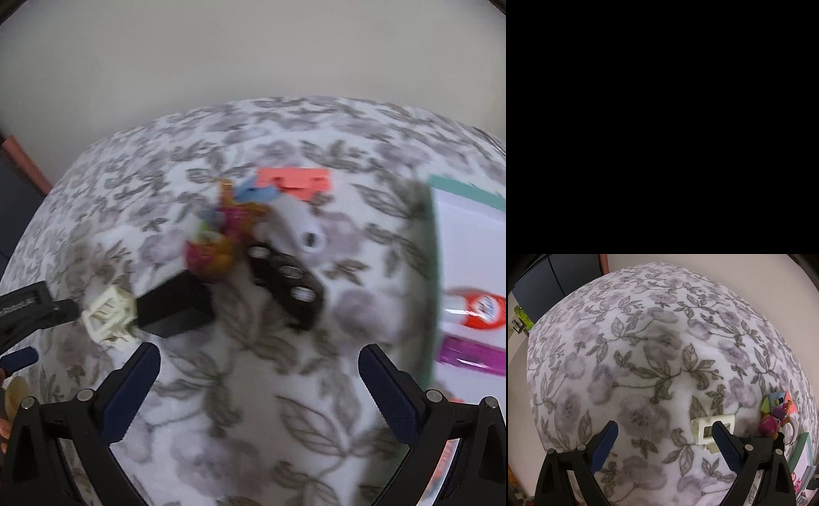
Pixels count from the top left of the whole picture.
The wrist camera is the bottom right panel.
Operator: quick check: the soft floral blanket at (644, 341) or the spot at (690, 302) closer to cam?
Robot: soft floral blanket at (644, 341)
Operator: distance from camera to the spot at (734, 366) (inches)? Leave out the unit.
Robot: 7.4
Operator: the spot at (659, 311) or the spot at (726, 364) nearer to camera
Robot: spot at (726, 364)
Operator: is the spot at (612, 295) behind the spot at (715, 429) depth-wise
Answer yes or no.
Robot: Yes.
Operator: Estimate the camera's range to the spot at (664, 422). I need it in inches. Leave out the unit.
Robot: 6.0
Operator: Find the distance between the spot at (664, 422) and the soft floral blanket at (644, 341). I need it in inches. Leave out the unit.
Robot: 5.1
Operator: What's the 3D distance the spot at (726, 364) to the spot at (659, 311) (inches)? Leave out the unit.
Robot: 6.5
